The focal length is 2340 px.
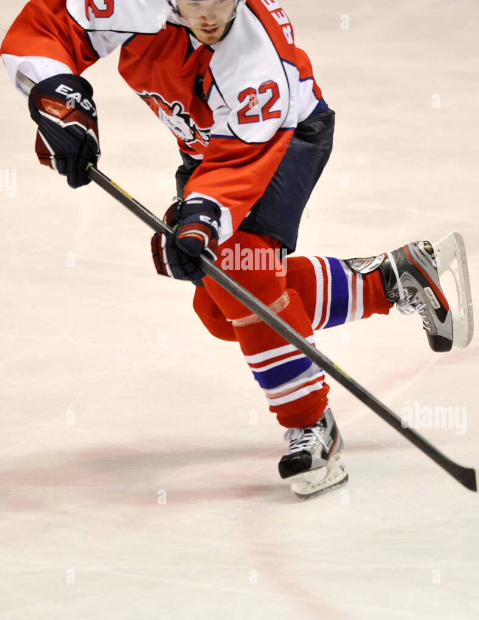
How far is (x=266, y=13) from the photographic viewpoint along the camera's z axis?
16.1ft

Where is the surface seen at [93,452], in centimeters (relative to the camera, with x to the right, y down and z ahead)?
(-35, 34, 564)

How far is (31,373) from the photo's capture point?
637cm

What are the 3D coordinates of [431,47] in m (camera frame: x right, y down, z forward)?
(0.93, -1.28, 11.34)

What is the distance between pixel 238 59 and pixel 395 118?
530 cm

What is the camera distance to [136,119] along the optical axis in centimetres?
1028

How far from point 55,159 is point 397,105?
548cm

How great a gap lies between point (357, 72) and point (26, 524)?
20.6ft

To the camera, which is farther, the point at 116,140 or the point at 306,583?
the point at 116,140

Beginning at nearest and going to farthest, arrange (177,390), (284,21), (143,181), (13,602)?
(13,602) → (284,21) → (177,390) → (143,181)

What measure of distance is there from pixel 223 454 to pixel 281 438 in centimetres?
22

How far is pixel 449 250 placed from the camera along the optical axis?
5.96m

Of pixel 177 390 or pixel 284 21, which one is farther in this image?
pixel 177 390

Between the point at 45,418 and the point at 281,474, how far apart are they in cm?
100

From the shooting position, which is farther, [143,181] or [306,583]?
[143,181]

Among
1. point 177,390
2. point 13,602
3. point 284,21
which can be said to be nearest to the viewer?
point 13,602

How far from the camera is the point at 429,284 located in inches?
230

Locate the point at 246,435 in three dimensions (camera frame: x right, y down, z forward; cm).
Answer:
(2, 31, 584)

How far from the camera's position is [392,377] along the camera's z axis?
636 cm

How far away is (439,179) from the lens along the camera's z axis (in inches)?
352

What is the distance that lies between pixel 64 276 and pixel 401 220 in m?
1.43

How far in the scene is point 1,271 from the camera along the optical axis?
24.7ft

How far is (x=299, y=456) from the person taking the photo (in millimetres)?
5096
